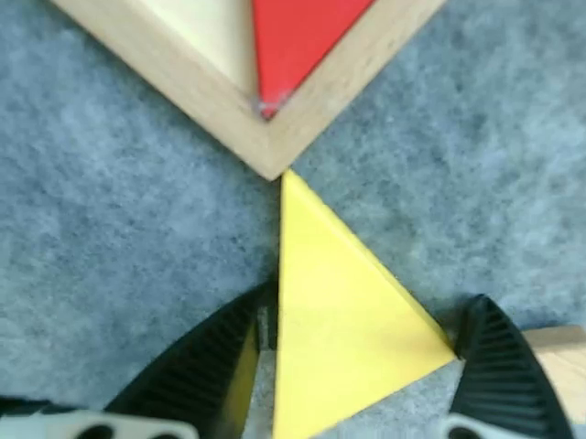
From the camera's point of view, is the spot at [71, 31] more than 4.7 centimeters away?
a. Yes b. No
a. Yes
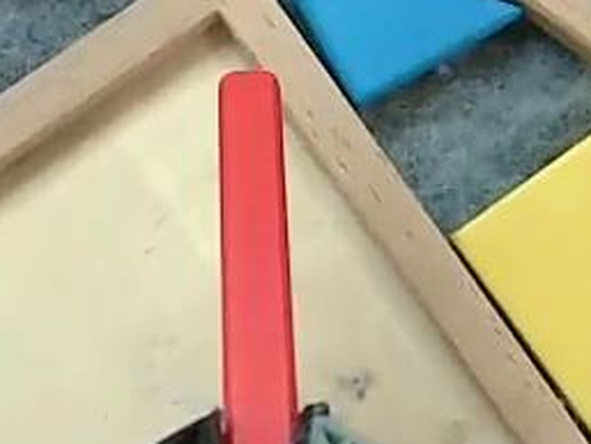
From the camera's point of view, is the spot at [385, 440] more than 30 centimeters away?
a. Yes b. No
b. No
